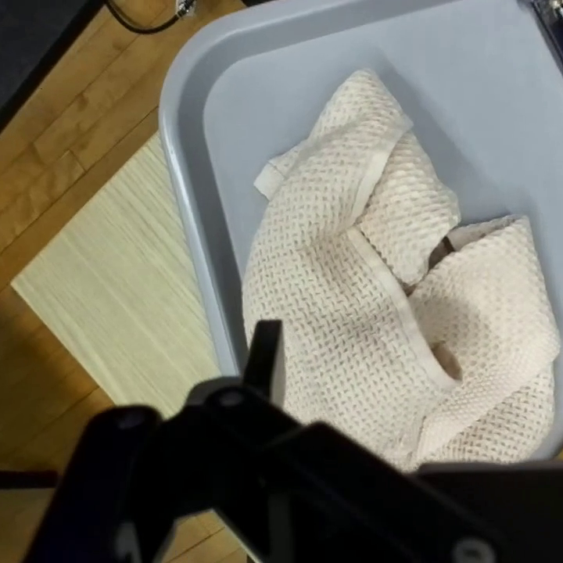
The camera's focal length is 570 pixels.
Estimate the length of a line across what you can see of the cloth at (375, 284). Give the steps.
Physical span ≈ 21.5 cm
Opposite edges: (259, 175), (543, 442)
Apparent span = √((543 − 259)² + (442 − 175)²) = 390 px
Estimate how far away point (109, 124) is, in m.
1.125
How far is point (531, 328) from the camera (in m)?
0.297
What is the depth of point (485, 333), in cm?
30.5
